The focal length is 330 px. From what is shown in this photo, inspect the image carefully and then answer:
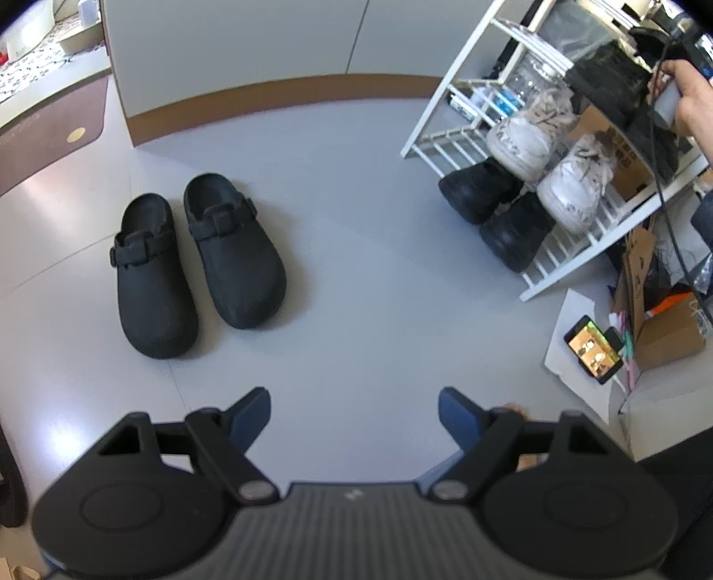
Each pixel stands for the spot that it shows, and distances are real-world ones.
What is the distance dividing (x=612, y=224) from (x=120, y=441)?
73.8cm

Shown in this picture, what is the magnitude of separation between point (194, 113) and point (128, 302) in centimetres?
43.2

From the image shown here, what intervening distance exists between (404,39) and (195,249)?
647 mm

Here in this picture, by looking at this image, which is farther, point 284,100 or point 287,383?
point 284,100

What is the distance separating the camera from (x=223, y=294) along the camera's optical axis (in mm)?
414

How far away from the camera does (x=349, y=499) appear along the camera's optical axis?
0.06 meters

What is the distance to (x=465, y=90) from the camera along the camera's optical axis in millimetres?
790

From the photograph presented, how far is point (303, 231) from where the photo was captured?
0.54 metres

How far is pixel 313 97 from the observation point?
2.115 feet

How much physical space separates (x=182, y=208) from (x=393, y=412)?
1.605ft

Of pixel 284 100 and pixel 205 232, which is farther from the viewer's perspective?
pixel 284 100

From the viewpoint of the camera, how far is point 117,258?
37.0 centimetres

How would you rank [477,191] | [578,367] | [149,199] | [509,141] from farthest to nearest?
1. [578,367]
2. [477,191]
3. [149,199]
4. [509,141]

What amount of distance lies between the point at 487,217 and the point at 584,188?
0.21 meters

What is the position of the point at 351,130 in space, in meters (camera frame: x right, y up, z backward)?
(-0.005, 0.416, -0.662)

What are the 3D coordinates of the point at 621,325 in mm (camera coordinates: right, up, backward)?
(701, -27, -652)

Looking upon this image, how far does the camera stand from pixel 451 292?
57.1cm

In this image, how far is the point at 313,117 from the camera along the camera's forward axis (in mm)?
652

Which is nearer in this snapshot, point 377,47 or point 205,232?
point 205,232

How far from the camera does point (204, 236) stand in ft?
1.33

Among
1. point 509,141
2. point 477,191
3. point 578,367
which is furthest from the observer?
point 578,367

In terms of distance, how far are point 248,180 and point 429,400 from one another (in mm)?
496

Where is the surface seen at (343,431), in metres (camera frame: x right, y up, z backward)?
(-0.015, -0.165, -0.446)
